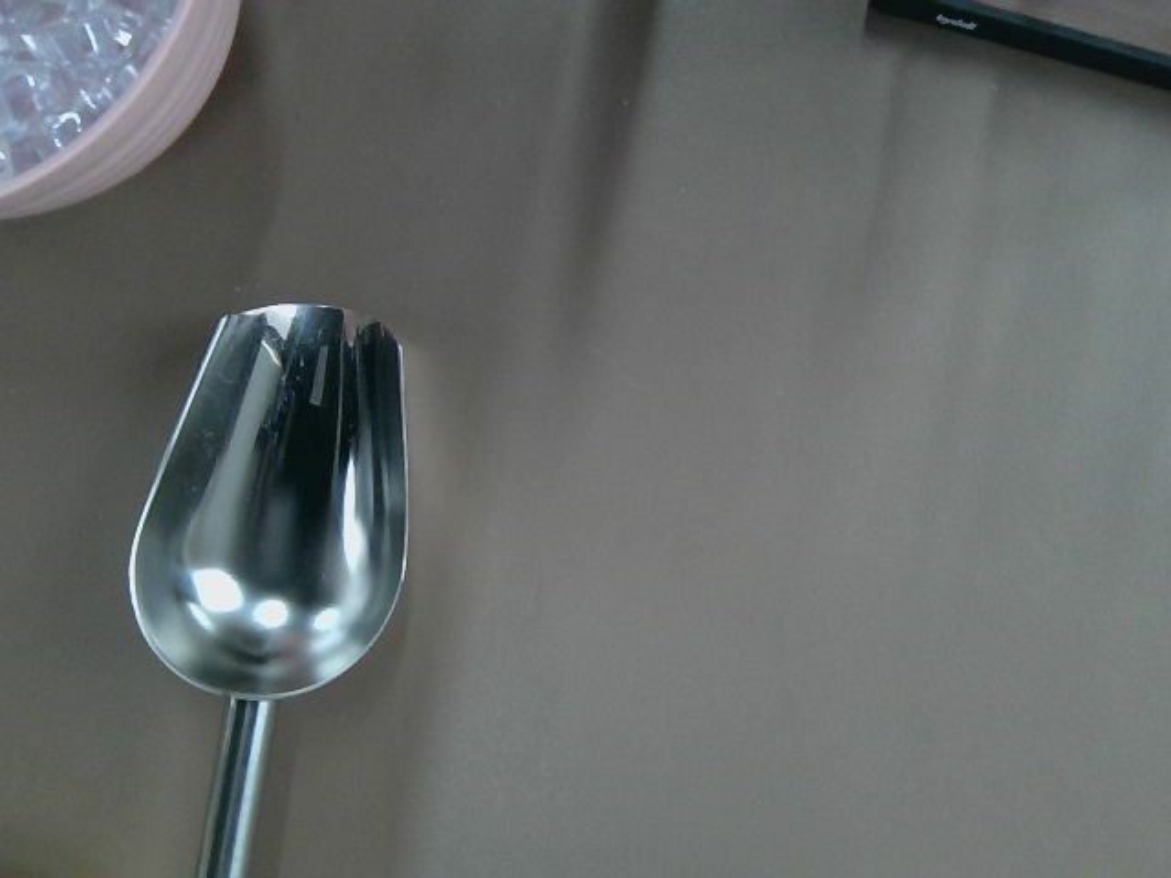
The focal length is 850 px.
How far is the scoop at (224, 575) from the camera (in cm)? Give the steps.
Actual span ≈ 9.4 cm
Endpoints: (134, 542), (379, 634)
Apparent span = √((379 - 134)² + (634 - 542)²) = 262 px
Distance = focal length × actual span / apparent span = 850 × 9.4 / 262 = 30.5 cm
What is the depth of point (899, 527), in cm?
34.2
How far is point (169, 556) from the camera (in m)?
0.306
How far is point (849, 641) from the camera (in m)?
0.343
